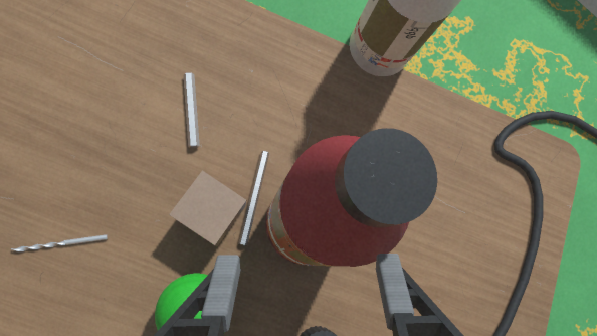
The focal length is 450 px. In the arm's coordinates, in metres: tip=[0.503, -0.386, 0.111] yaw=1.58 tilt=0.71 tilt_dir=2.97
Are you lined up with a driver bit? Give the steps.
Driver bit: pixel (253, 198)
Spot straight below the gripper: (274, 262)
Error right in the image ≈ -0.014 m
Error up in the image ≈ 0.040 m
Image right, in the arm's axes = (cos(yaw), sin(yaw)) = (cos(1.58), sin(1.58)) = (-0.009, 1.000)
Image up, in the arm's axes = (-sin(yaw), cos(yaw)) = (-1.000, -0.009)
Move = error right * image right + error up * image up = -0.014 * (-0.009, 1.000) + 0.040 * (-1.000, -0.009) = (-0.040, -0.014) m
Target = tip + move = (0.503, -0.386) + (-0.040, -0.014) = (0.463, -0.400) m
Distance to move = sqrt((-0.040)^2 + (-0.014)^2) = 0.042 m
Lined up (within 0.02 m)? 0.042 >= 0.02, so no
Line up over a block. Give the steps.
Block: pixel (209, 208)
Spot straight below the gripper: (274, 262)
Error right in the image ≈ -0.041 m
Error up in the image ≈ 0.030 m
Image right, in the arm's axes = (cos(yaw), sin(yaw)) = (cos(1.58), sin(1.58)) = (-0.009, 1.000)
Image up, in the arm's axes = (-sin(yaw), cos(yaw)) = (-1.000, -0.009)
Move = error right * image right + error up * image up = -0.041 * (-0.009, 1.000) + 0.030 * (-1.000, -0.009) = (-0.030, -0.041) m
Target = tip + move = (0.503, -0.386) + (-0.030, -0.041) = (0.473, -0.427) m
Distance to move = sqrt((-0.030)^2 + (-0.041)^2) = 0.051 m
Lined up to begin with (within 0.02 m)? 0.051 >= 0.02, so no
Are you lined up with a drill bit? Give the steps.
Drill bit: pixel (62, 242)
Spot straight below the gripper: (274, 262)
Error right in the image ≈ -0.128 m
Error up in the image ≈ 0.012 m
Image right, in the arm's axes = (cos(yaw), sin(yaw)) = (cos(1.58), sin(1.58)) = (-0.009, 1.000)
Image up, in the arm's axes = (-sin(yaw), cos(yaw)) = (-1.000, -0.009)
Move = error right * image right + error up * image up = -0.128 * (-0.009, 1.000) + 0.012 * (-1.000, -0.009) = (-0.011, -0.128) m
Target = tip + move = (0.503, -0.386) + (-0.011, -0.128) = (0.492, -0.514) m
Distance to move = sqrt((-0.011)^2 + (-0.128)^2) = 0.128 m
Lined up (within 0.02 m)? 0.128 >= 0.02, so no
